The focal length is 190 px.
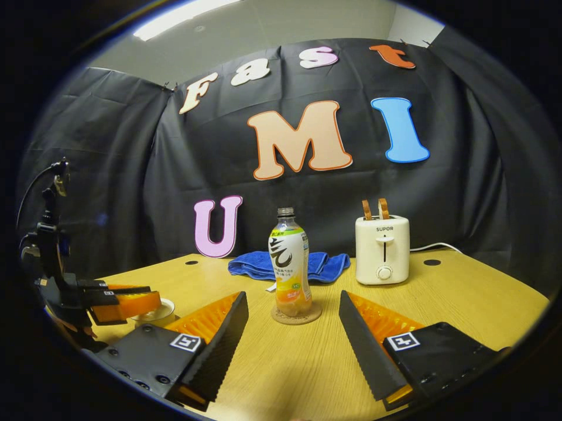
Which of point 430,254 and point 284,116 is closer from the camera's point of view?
point 430,254

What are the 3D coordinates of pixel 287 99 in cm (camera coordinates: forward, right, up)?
(67.5, 1.7, 53.5)

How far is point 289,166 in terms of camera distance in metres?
0.70

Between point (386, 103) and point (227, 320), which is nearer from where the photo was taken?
point (227, 320)

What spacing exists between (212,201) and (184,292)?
501 millimetres

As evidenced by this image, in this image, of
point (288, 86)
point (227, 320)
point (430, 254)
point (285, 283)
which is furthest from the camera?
point (288, 86)

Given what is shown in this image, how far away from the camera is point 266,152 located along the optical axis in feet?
2.38

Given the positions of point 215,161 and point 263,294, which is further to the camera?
point 215,161

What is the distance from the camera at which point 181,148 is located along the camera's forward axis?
88.4cm

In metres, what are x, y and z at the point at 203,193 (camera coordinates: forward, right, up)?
(0.847, -0.372, 0.091)

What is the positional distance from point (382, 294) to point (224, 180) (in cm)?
75.5

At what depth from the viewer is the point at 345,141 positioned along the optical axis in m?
0.61

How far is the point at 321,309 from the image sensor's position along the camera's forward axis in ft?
1.04

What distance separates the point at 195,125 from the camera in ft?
2.80

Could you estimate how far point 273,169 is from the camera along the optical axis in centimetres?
72.0

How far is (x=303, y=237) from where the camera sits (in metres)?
0.29

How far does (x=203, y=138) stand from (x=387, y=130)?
829 millimetres

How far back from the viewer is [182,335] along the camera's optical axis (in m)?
0.07

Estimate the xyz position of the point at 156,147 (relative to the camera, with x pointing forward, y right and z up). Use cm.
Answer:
(89.8, -76.1, 42.9)

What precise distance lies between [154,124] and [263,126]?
0.83 m

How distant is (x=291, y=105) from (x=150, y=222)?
1.01 meters

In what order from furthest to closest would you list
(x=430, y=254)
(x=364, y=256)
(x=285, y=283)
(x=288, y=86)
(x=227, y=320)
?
1. (x=288, y=86)
2. (x=430, y=254)
3. (x=364, y=256)
4. (x=285, y=283)
5. (x=227, y=320)

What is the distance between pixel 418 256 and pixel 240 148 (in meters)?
0.84
